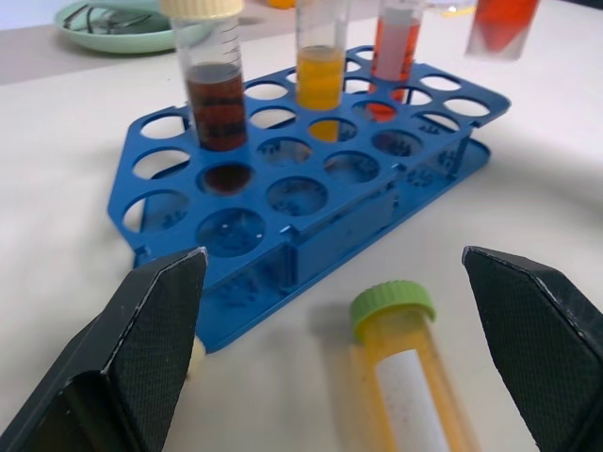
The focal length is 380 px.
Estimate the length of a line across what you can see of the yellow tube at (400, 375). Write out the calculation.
Physical size: about 2.9 cm
Edge pixels: (368, 385), (440, 363)
Size in the image = sqrt((440 - 368)^2 + (385 - 363)^2) = 75 px
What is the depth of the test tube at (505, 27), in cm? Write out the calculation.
Physical size: about 2.7 cm
Edge pixels: (474, 21), (528, 32)
Size in the image = sqrt((528 - 474)^2 + (32 - 21)^2) = 55 px
Distance = focal length * physical size / size in the image = 380 * 2.7 / 55 = 18.7 cm
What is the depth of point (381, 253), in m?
0.202
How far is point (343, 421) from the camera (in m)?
0.141
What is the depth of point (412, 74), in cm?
27.0
